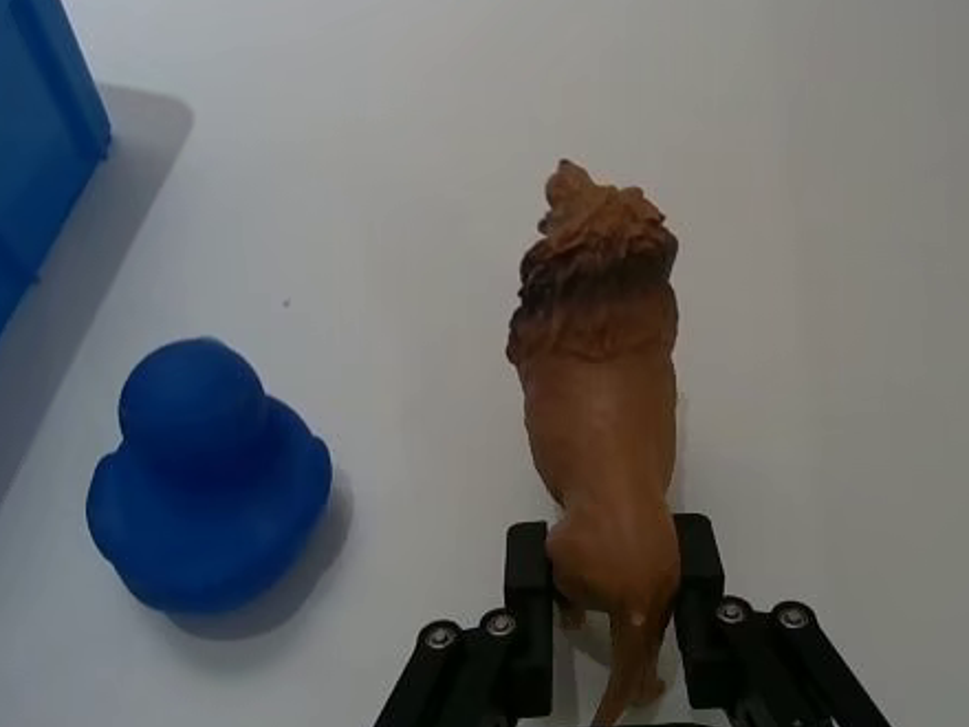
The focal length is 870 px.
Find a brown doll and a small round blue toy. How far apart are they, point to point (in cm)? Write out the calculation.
Brown doll: pixel (600, 373), depth ≈ 16.7 cm
Small round blue toy: pixel (210, 472), depth ≈ 16.7 cm
Offset across the image ≈ 7.8 cm
Depth offset = 16.7 - 16.7 = 0.0 cm
Distance = sqrt(offset across the image^2 + depth offset^2) = sqrt(7.8^2 + 0.0^2) = 7.8 cm
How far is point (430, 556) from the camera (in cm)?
19.4
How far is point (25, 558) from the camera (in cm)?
18.5
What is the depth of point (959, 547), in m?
0.21
